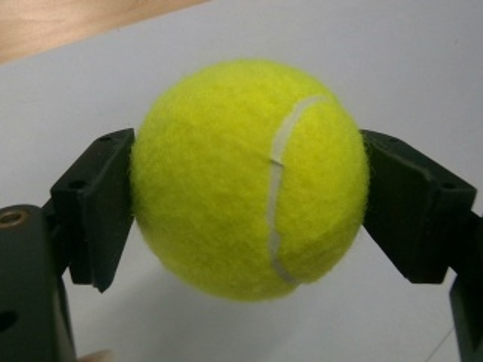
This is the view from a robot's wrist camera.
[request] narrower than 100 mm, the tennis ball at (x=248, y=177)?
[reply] yes
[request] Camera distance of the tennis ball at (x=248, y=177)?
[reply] about 77 mm
